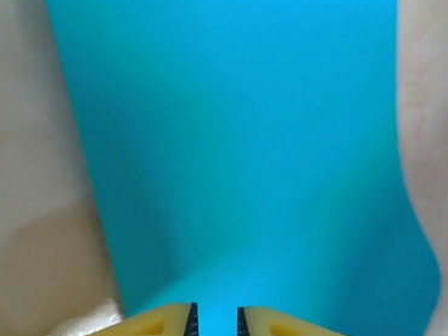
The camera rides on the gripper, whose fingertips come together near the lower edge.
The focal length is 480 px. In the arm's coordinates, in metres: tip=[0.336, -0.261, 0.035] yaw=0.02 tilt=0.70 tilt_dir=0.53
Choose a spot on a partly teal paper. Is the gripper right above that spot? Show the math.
Partly teal paper: pixel (227, 31)
Going straight down, the gripper lands at: (167, 294)
Error right in the picture ≈ 0.015 m
Error up in the picture ≈ 0.060 m
Picture right, in the arm's axes = (cos(yaw), sin(yaw)) = (cos(0.02), sin(0.02)) = (1.000, 0.020)
Picture up, in the arm's axes = (-sin(yaw), cos(yaw)) = (-0.020, 1.000)
Move = error right · picture right + error up · picture up = 0.015 · (1.000, 0.020) + 0.060 · (-0.020, 1.000) = (0.014, 0.060) m
New position = tip + move = (0.336, -0.261) + (0.014, 0.060) = (0.350, -0.201) m
Length of the move = √(0.014² + 0.060²) = 0.062 m
Lined up (within 0.02 m)? 0.062 ≥ 0.02, so no
